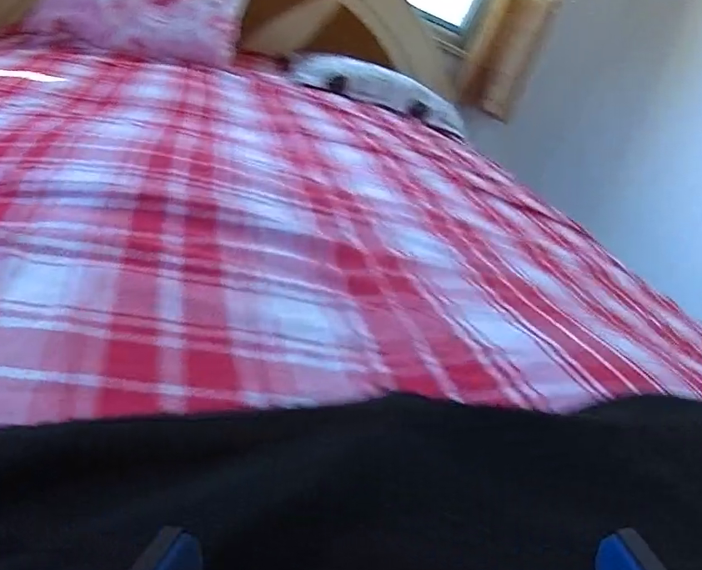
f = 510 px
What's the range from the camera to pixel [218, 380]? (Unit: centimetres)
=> about 24.8 cm
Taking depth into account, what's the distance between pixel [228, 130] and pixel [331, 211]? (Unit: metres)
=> about 0.269 m
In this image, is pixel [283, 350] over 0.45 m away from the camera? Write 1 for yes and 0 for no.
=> 0
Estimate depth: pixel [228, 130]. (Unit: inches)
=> about 27.2 in
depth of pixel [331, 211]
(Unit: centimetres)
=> about 52.4 cm
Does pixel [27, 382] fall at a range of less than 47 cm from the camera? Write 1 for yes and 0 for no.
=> 1
